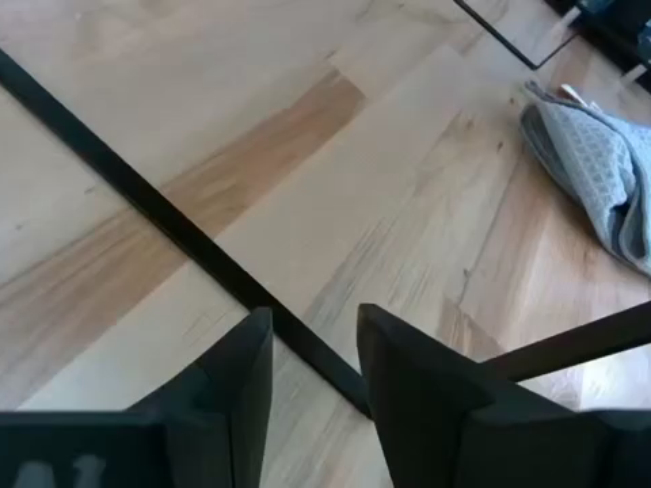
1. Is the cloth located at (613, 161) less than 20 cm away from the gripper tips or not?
No
